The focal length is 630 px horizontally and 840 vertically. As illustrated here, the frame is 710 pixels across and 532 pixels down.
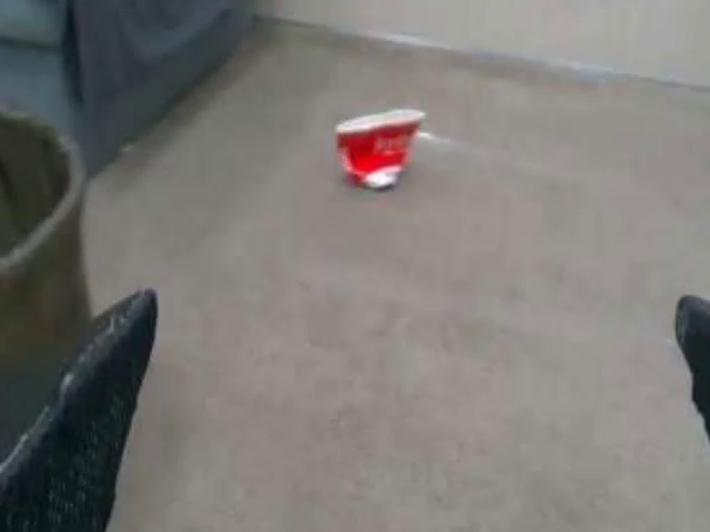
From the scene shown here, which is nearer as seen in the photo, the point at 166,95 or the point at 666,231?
the point at 666,231

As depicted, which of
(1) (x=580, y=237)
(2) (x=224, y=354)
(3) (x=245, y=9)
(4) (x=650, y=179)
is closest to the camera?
(2) (x=224, y=354)

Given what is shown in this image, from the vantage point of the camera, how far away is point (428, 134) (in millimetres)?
1194

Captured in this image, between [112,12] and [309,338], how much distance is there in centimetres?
46.8

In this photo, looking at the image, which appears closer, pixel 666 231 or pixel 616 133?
pixel 666 231

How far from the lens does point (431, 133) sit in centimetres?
119.5

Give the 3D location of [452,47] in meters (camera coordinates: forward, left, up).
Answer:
(1.535, -0.232, 0.388)

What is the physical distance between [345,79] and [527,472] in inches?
34.01

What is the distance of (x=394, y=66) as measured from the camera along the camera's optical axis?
1.41 meters

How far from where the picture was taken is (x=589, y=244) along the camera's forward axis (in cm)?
96.1

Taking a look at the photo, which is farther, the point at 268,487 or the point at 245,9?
the point at 245,9

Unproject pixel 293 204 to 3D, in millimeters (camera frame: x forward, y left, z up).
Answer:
(978, 96, 69)

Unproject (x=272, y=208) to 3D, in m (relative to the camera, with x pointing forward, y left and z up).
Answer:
(0.967, 0.126, 0.064)

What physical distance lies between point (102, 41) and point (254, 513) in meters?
0.57

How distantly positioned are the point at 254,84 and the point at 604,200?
0.69m

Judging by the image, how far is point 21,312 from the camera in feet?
1.30

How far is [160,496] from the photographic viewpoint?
0.58 meters

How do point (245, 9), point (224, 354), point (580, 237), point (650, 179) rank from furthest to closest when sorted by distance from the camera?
point (245, 9), point (650, 179), point (580, 237), point (224, 354)

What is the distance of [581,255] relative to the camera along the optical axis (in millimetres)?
935

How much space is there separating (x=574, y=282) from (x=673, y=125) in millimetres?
591

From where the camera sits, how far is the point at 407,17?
1533 mm

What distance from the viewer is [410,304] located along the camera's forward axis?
2.694ft

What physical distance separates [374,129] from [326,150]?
13.6cm
